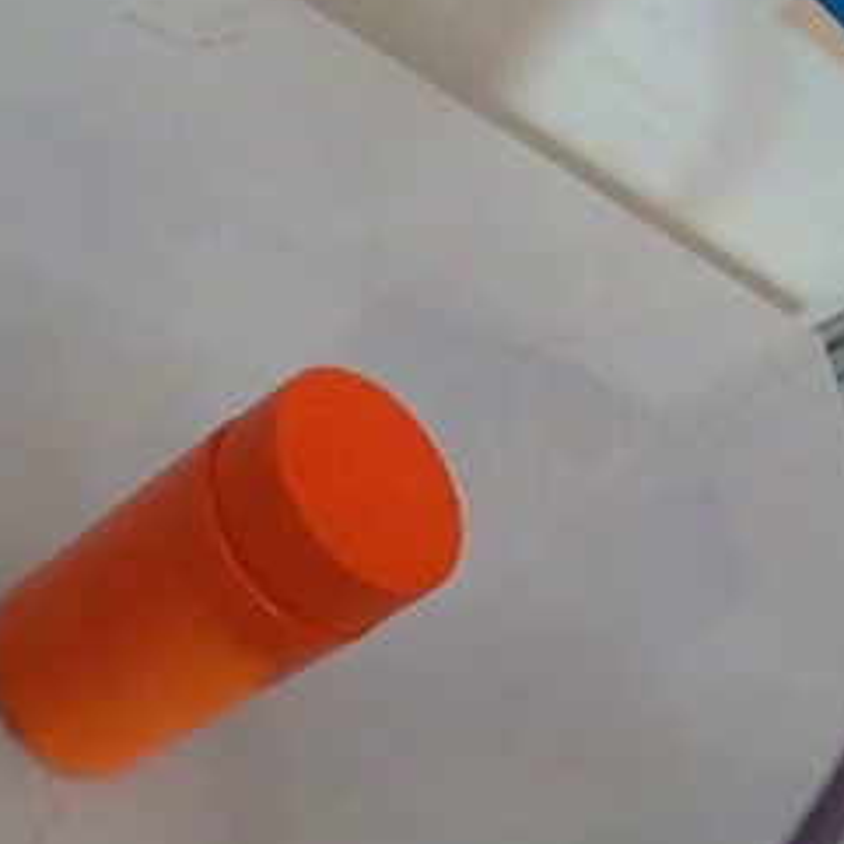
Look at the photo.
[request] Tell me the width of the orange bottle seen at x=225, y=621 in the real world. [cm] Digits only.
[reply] 4.9
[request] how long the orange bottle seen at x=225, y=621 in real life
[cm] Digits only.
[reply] 11.8
